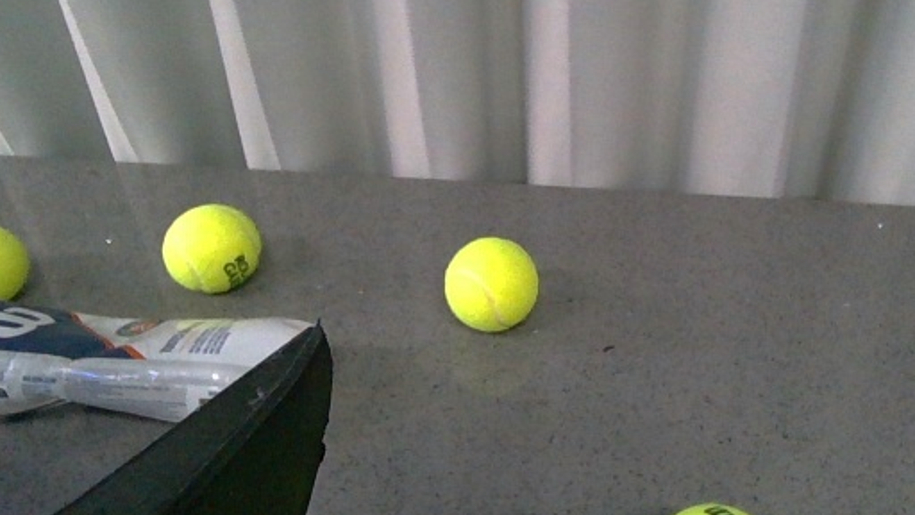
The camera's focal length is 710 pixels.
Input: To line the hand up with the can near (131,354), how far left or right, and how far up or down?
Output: left 247 millimeters; down 206 millimeters
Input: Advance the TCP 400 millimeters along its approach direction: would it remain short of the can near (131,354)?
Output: nope
